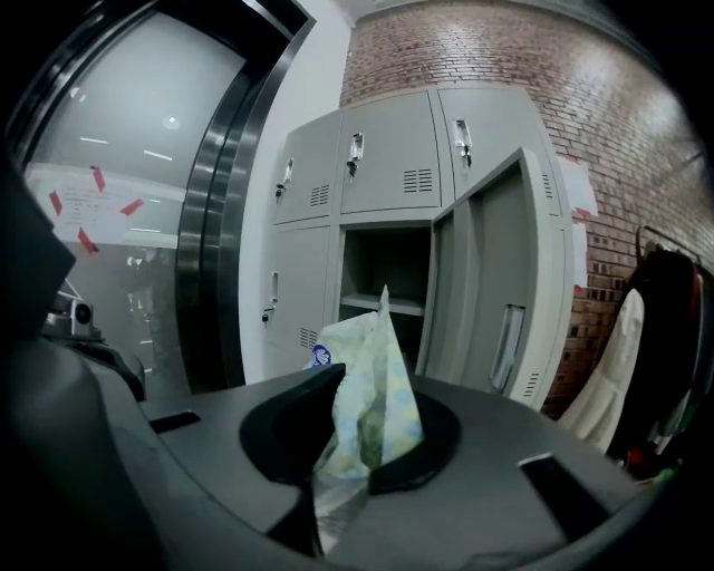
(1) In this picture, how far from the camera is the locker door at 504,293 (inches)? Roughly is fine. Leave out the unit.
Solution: 6
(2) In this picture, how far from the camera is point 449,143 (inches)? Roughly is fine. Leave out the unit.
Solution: 12
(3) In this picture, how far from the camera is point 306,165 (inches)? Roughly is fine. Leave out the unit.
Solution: 20
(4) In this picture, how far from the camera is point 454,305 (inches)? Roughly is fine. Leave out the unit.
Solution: 10
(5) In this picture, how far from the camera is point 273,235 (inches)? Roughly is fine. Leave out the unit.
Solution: 23
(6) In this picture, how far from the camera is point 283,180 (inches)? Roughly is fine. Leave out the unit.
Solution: 22
